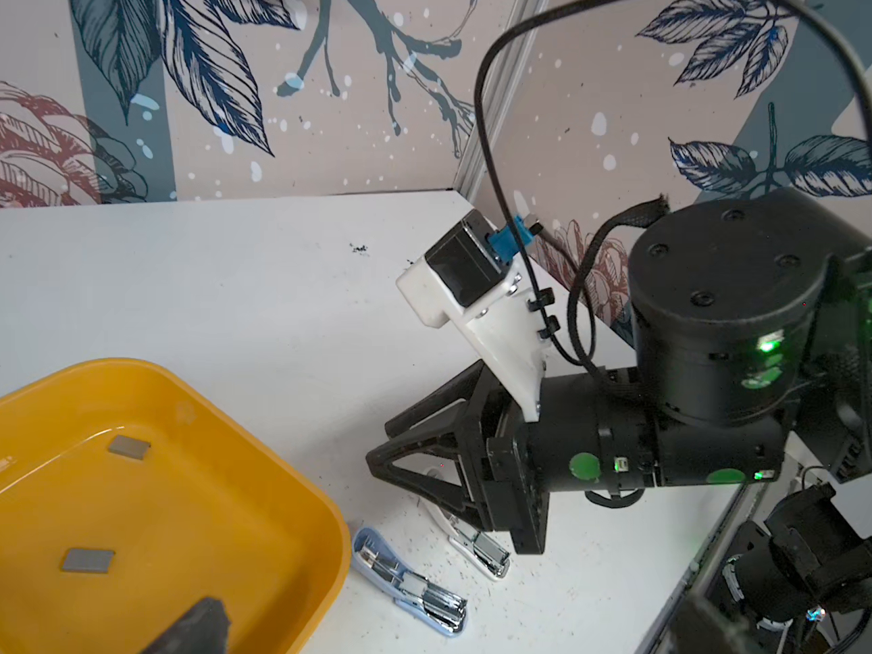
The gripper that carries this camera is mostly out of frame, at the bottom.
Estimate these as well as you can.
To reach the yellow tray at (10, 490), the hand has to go left.
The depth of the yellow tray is 312 mm.
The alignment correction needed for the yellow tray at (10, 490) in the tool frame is 296 mm left and 128 mm down.
